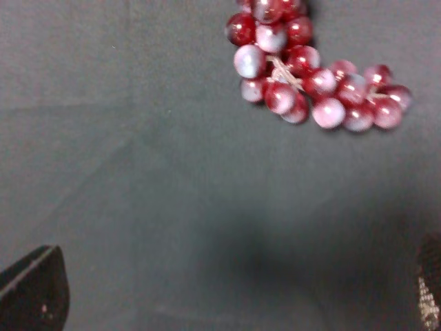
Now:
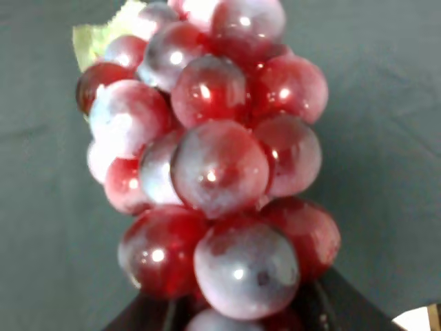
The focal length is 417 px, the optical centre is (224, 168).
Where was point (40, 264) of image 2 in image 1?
[241, 150]
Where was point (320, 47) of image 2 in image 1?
out of view
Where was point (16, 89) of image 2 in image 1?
out of view
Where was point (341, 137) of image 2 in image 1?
out of view
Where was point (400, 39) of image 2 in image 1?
out of view
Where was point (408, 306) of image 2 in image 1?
out of view
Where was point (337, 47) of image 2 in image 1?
out of view
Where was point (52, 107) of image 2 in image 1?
out of view
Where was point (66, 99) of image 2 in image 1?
out of view
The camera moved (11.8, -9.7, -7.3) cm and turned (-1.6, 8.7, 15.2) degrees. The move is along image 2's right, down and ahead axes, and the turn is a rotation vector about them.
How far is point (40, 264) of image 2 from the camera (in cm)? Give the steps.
Match in image 1: (241, 150)
Lens distortion: small
Without the rotation = (241, 150) rotated by (1.6, -8.7, -15.2) degrees = (171, 143)
Shift in x = 171 - 40 = 131 px
Pixels from centre = 171 - 224 = -53 px
Depth = (focal length * move right - pixels from centre * move ahead) / shift = (417 * 11.8 - (-53) * (-7.3)) / 131 = (4920.6 - 386.9) / 131 = 4533.7 / 131 = 34.6 cm
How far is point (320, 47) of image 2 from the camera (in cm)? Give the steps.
Match in image 1: out of view, so can't triangulate
Depth ≈ 39.1 cm
